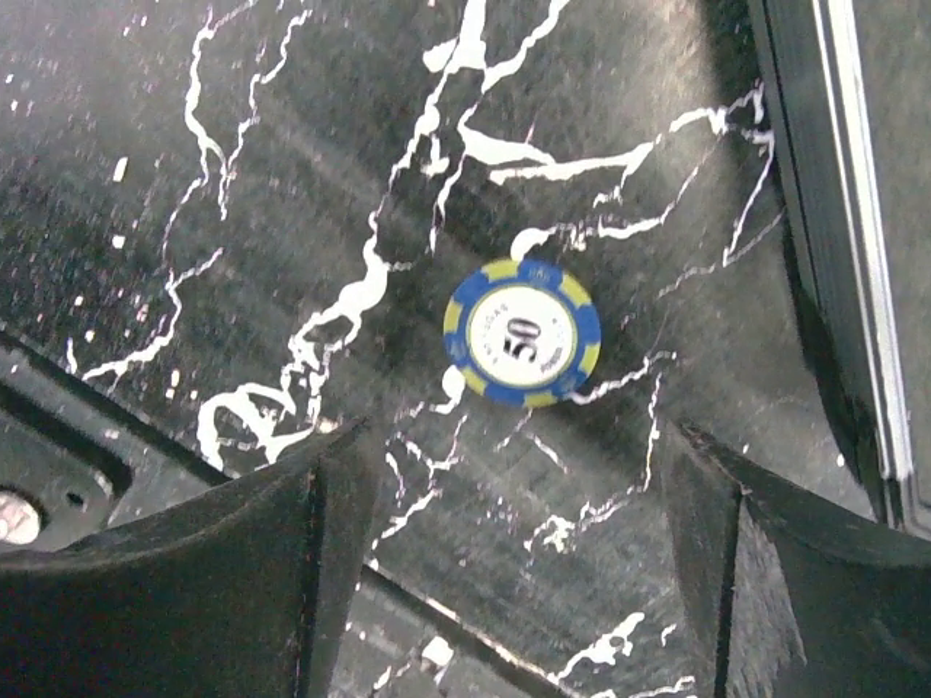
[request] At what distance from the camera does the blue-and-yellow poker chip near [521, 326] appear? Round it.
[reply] Approx. 16 cm
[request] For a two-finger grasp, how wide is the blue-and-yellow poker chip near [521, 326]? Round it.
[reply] Approx. 4 cm
